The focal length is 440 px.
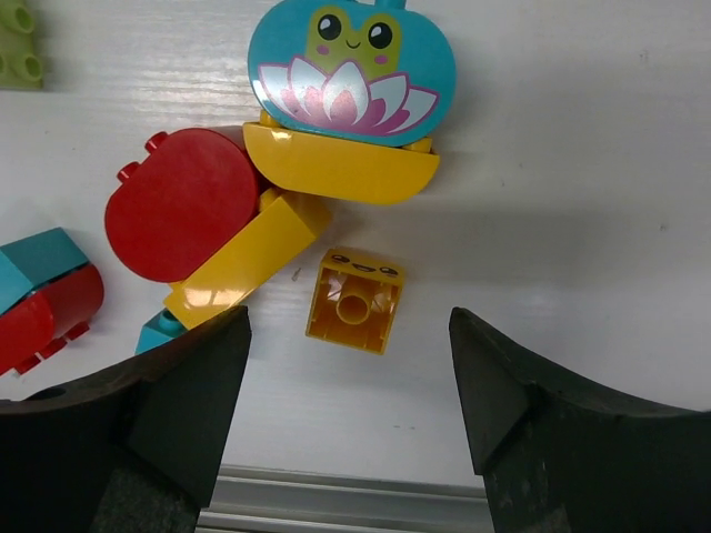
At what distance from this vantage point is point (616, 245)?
6.67 inches

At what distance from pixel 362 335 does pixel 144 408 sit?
10.1 cm

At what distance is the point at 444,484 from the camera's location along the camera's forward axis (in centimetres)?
21.7

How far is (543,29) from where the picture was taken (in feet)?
0.49

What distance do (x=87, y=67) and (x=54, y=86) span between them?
16 millimetres

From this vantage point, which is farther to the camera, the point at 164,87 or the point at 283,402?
the point at 283,402

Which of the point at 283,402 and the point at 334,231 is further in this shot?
the point at 283,402

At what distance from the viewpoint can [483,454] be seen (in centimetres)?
10.8

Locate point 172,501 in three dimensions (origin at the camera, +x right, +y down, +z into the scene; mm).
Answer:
(-41, 51, 92)

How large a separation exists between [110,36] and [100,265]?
95mm

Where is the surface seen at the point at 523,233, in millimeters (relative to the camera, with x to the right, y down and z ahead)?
(62, -12, 171)

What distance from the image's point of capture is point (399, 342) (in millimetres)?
192

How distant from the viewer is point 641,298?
175 mm

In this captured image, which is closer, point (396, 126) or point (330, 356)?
point (396, 126)

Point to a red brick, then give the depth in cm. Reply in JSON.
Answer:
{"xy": [182, 211], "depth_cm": 14.9}

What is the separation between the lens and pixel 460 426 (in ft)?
0.67

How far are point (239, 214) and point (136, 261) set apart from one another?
44 mm

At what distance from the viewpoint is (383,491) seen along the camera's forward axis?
225 millimetres

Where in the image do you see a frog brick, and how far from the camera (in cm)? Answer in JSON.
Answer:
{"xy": [349, 66], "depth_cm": 12.9}

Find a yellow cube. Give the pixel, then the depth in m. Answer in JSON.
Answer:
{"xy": [356, 300], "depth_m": 0.170}

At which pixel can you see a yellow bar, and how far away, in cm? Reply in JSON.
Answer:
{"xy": [238, 267], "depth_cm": 15.3}
